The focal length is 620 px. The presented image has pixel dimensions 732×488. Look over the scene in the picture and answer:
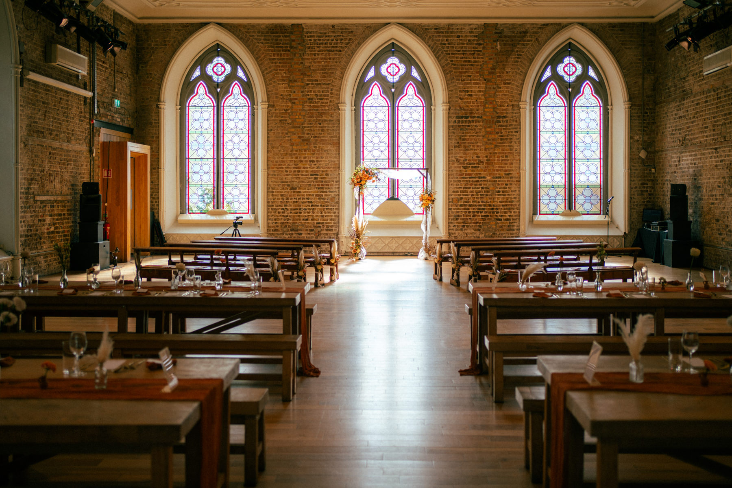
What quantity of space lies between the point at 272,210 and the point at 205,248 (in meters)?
5.50

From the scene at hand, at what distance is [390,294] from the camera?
8.46 meters

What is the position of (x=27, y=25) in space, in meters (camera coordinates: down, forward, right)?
(-3.39, 9.61, -5.25)

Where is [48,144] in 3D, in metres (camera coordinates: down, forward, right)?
(-1.66, 10.28, -5.27)

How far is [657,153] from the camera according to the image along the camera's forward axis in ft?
44.7

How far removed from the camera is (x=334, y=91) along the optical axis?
1377 cm

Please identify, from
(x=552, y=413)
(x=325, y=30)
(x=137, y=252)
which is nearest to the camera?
(x=552, y=413)

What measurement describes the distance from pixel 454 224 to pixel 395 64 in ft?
13.0

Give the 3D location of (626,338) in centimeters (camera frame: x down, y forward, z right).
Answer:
(36, 240, 101)

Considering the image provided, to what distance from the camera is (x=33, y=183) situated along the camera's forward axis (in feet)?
32.6

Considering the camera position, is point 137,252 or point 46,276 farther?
point 46,276

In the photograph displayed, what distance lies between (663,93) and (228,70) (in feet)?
31.6

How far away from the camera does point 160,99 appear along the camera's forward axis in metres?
13.8

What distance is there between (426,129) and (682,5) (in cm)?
570

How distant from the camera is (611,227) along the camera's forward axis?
1402 centimetres

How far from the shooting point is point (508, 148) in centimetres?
1380

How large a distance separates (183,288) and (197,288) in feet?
0.48

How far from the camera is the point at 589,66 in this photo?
46.7 feet

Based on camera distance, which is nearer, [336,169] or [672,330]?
[672,330]

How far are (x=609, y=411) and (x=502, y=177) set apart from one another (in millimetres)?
12121

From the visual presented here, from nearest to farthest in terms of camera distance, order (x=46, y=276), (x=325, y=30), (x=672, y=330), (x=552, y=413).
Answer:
(x=552, y=413), (x=672, y=330), (x=46, y=276), (x=325, y=30)

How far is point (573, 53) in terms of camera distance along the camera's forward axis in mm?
14195

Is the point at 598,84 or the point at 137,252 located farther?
the point at 598,84
